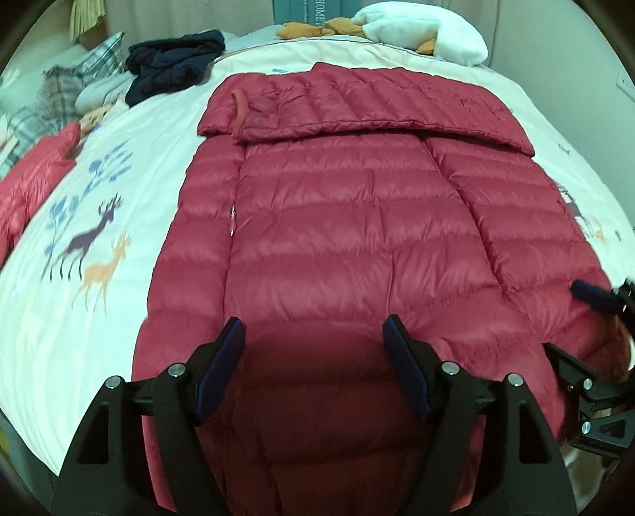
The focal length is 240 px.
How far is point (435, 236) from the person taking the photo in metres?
0.122

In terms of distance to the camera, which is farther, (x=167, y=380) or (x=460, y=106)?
(x=460, y=106)

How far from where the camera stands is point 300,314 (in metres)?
0.110

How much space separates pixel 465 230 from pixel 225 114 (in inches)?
9.68

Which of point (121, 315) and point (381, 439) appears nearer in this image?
point (381, 439)

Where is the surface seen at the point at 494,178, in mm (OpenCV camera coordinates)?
(157, -69, 163)

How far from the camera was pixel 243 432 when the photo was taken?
0.080 m

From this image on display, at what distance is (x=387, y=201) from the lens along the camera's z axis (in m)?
0.140

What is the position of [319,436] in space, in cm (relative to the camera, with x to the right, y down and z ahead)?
(0.2, 7.1, 7.9)

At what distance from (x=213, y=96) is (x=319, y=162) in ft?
0.655

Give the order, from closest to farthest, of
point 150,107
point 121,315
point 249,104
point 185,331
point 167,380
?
point 167,380 < point 185,331 < point 121,315 < point 249,104 < point 150,107

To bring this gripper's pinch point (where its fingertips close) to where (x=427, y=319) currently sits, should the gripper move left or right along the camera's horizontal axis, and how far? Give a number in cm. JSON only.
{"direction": "right", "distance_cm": 5.2}

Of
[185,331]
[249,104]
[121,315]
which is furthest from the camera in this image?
[249,104]

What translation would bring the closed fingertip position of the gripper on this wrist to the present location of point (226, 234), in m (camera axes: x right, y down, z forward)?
(-0.053, -0.049, 0.009)

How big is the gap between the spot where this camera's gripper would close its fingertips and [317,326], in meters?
0.026

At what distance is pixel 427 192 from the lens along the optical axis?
143 millimetres

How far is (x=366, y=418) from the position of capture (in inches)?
3.25

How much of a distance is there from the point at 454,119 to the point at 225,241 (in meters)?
0.241

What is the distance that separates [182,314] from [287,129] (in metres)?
0.159

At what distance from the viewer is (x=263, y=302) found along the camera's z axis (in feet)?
0.373

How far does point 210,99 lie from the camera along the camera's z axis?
0.783 feet

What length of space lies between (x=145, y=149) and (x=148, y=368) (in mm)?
321

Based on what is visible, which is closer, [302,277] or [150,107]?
[302,277]

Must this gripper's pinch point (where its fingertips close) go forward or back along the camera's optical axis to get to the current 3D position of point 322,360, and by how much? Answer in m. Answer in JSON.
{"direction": "back", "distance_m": 0.034}

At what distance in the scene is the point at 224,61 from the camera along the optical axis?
452mm

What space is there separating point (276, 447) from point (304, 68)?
645 mm

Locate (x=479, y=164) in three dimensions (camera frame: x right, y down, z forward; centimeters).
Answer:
(15.1, -8.6, 17.5)
